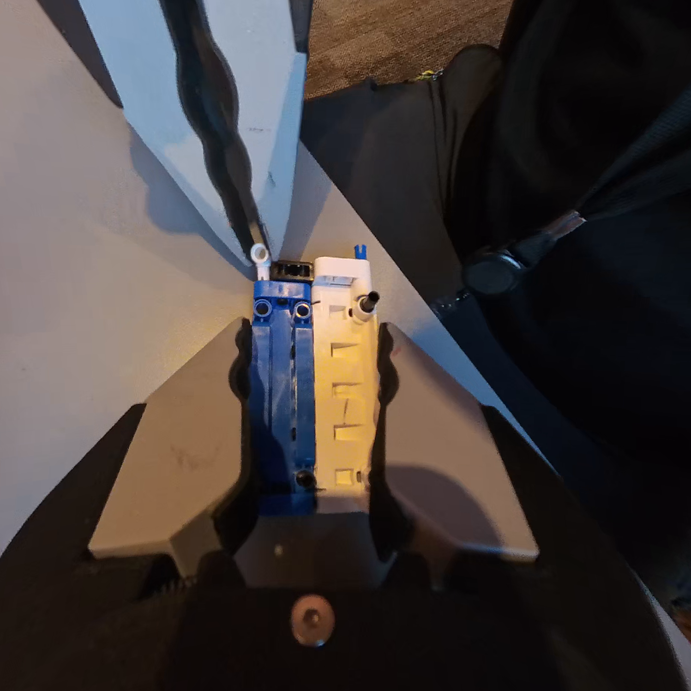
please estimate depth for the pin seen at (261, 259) That's 14.8 cm.
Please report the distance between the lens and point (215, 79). Close to 16.0 cm.
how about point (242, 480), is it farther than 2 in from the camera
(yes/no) Yes.
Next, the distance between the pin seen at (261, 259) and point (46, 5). They're about 9.5 cm apart.
